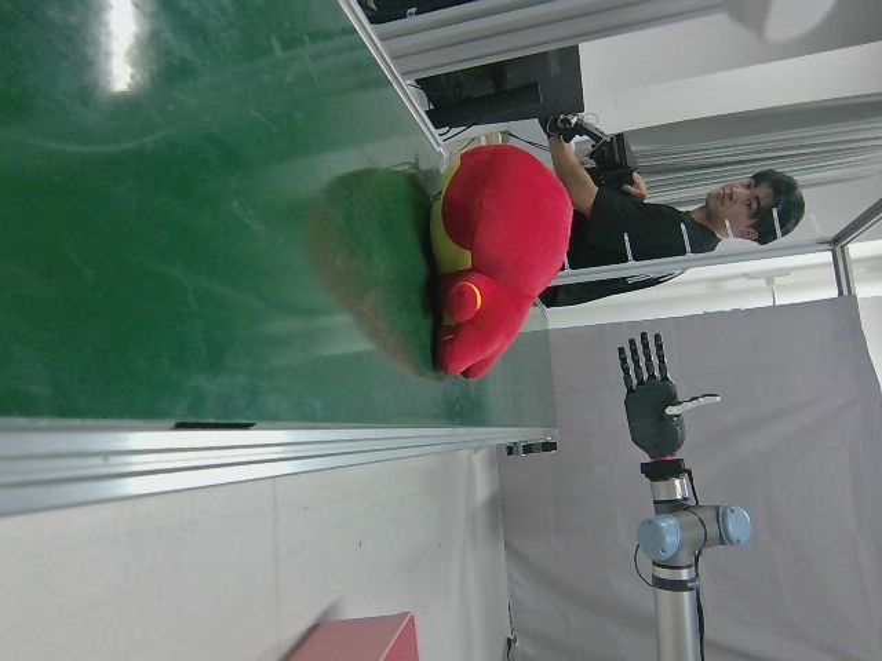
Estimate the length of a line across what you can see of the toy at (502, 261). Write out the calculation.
Actual size ≈ 10.3 cm
Edges: (437, 261), (562, 261)
Size in pixels = 562 - 437 = 125 px
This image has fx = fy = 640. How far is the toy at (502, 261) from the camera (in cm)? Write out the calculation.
Depth = focal length * actual size / size in pixels = 640 * 10.3 / 125 = 52.7 cm
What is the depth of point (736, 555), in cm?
153.7
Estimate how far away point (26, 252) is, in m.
0.147
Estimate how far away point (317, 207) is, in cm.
30.6
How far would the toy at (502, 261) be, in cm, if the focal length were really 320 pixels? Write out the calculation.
Depth = focal length * actual size / size in pixels = 320 * 10.3 / 125 = 26.4 cm
